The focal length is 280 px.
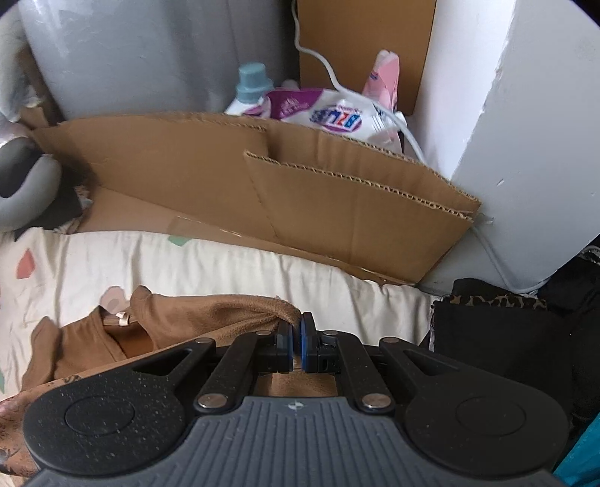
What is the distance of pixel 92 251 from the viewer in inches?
16.50

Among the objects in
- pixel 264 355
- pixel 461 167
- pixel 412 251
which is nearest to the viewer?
pixel 264 355

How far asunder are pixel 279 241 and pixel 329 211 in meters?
0.14

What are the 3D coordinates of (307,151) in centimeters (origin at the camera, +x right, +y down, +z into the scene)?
(0.5, -10.7, 27.7)

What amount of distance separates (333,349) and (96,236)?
0.53 m

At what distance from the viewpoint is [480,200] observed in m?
0.24

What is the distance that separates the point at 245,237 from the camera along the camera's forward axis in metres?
0.45

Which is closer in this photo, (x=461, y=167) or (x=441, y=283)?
(x=461, y=167)

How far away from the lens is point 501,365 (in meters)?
0.23

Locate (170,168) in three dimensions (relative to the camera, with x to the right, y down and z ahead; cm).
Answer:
(-21.0, -13.8, 39.5)

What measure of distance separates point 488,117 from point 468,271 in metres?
0.23

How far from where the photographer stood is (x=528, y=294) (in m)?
0.31

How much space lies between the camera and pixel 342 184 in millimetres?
272

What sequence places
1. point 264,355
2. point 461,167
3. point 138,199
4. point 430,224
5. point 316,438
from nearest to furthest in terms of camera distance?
point 316,438, point 264,355, point 461,167, point 430,224, point 138,199

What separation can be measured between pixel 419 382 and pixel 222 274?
371 mm

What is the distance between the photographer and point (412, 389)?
62 mm

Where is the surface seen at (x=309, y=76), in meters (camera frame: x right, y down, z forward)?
(0.013, -0.311, 0.417)

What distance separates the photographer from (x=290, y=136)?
27.5 centimetres

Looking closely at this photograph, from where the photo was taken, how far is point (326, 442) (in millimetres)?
46

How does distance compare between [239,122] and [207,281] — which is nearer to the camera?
[239,122]

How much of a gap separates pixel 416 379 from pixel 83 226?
65.4cm

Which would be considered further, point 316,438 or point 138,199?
point 138,199

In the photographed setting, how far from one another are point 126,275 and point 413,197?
43.3cm
